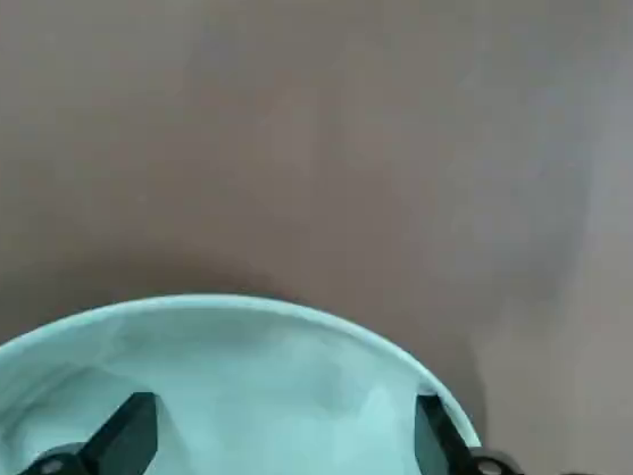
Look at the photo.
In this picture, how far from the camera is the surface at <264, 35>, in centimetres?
12.7 cm

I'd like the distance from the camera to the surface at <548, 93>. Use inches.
5.8 in

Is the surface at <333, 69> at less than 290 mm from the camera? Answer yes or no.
yes

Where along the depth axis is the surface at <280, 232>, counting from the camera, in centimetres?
13.9 cm

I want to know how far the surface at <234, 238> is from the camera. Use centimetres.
13.7 cm

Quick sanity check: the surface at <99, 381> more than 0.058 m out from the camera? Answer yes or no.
yes

